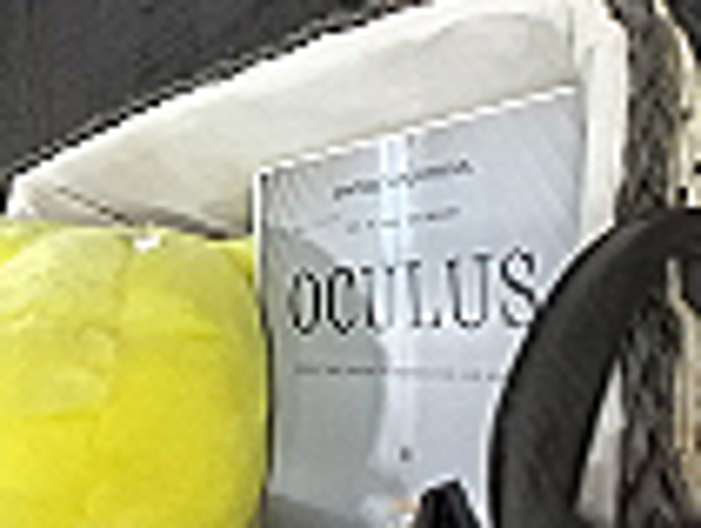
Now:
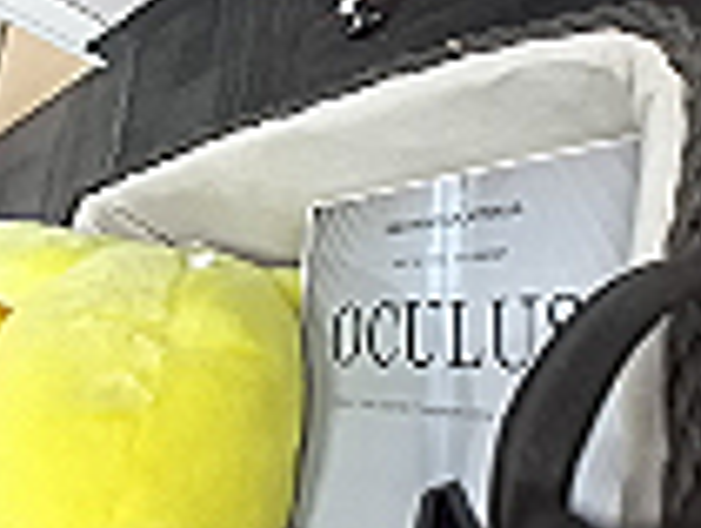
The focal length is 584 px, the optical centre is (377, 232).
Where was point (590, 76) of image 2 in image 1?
[530, 29]
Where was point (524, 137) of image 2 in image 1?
[466, 92]
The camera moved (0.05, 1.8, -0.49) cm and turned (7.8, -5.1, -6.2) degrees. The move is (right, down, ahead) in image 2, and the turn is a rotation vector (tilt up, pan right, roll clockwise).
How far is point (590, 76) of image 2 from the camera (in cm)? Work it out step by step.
Same point in image 1: (530, 29)
Lens distortion: small
With the camera's turn undone = (530, 29) rotated by (-7.8, 5.1, 6.2) degrees = (597, 130)
Disparity in y = 130 - 76 = 54 px
Pixels from centre = 130 - 232 = -102 px
Depth = (focal length * move down - pixels from centre * move ahead) / disparity = (584 * 1.8 - (-102) * (-0.49)) / 54 = (1051.2 - 49.98) / 54 = 1001.22 / 54 = 18.5 cm
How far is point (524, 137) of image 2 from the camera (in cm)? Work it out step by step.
Same point in image 1: (466, 92)
Lens distortion: small
With the camera's turn undone = (466, 92) rotated by (-7.8, 5.1, 6.2) degrees = (528, 185)
Disparity in y = 185 - 137 = 48 px
Pixels from centre = 185 - 232 = -47 px
Depth = (focal length * move down - pixels from centre * move ahead) / disparity = (584 * 1.8 - (-47) * (-0.49)) / 48 = (1051.2 - 23.03) / 48 = 1028.17 / 48 = 21.4 cm
